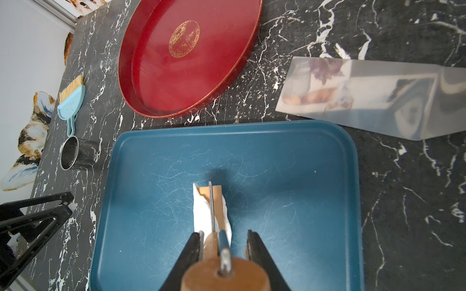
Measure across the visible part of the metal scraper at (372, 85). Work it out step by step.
True size ≈ 6.9 cm
Opposite edges: (370, 131), (374, 61)
Size in the image = √((374 - 370)² + (131 - 61)²) = 70 px
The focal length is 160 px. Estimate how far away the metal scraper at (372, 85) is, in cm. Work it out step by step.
Depth = focal length × true size / size in the image = 160 × 6.9 / 70 = 15.8 cm
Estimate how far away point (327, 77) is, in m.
0.184
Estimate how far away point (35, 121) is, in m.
0.539
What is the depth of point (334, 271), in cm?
15.0
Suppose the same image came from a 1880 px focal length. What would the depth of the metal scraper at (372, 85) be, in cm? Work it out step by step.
Depth = focal length × true size / size in the image = 1880 × 6.9 / 70 = 185.3 cm
